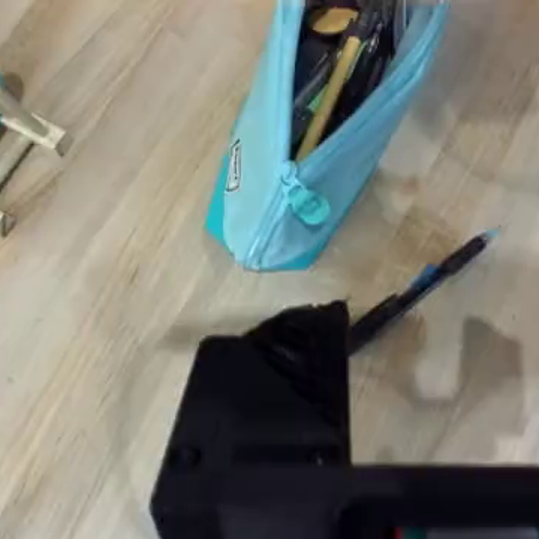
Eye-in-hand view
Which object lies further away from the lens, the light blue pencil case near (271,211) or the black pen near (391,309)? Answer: The black pen, I'd say.
